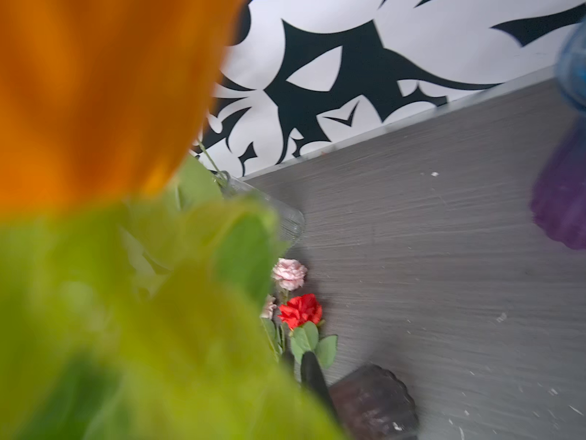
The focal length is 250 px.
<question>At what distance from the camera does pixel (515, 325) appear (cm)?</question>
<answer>27.7 centimetres.</answer>
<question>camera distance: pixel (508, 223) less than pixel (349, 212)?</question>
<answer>Yep.</answer>
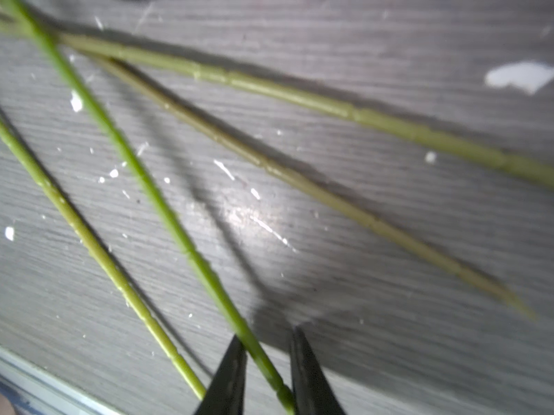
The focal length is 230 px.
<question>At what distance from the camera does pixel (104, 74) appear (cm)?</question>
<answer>8.3 centimetres.</answer>
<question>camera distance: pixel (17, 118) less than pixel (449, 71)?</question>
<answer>Nope.</answer>
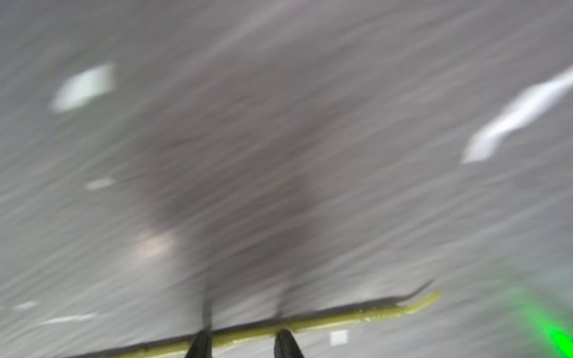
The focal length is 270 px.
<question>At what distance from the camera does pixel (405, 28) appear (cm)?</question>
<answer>6.8 centimetres.</answer>
